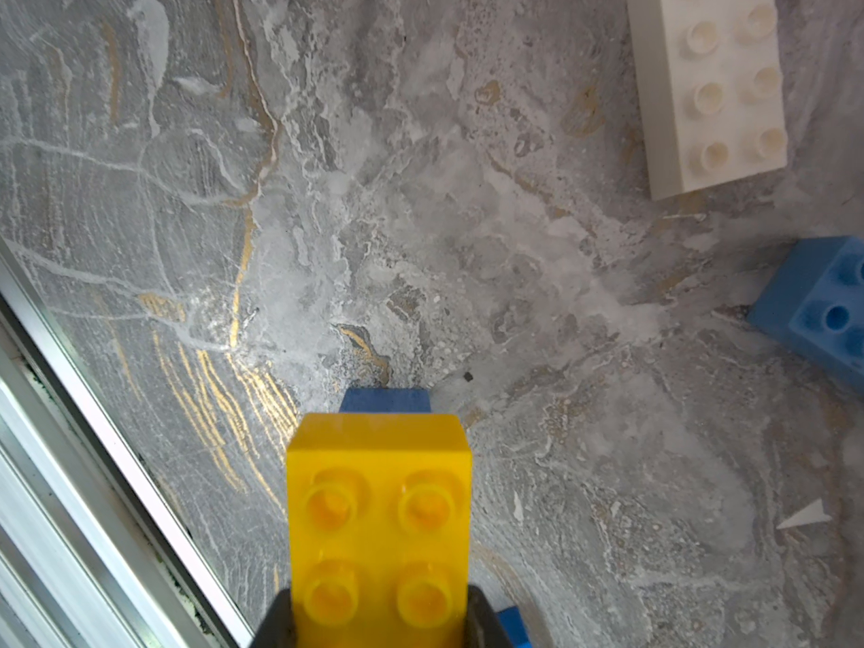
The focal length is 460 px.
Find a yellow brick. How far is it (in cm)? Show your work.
Location: (378, 472)
Edge pixels: (292, 591), (465, 591)
Span in the image = 465 − 292 = 173 px
Physical span ≈ 3.0 cm
Distance from the camera = focal length × physical span / span in the image = 460 × 3.0 / 173 = 8.0 cm
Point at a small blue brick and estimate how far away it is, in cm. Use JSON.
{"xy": [845, 308], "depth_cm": 14.8}
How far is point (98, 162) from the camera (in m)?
0.168
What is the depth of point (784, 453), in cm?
17.8
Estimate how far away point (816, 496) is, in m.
0.181
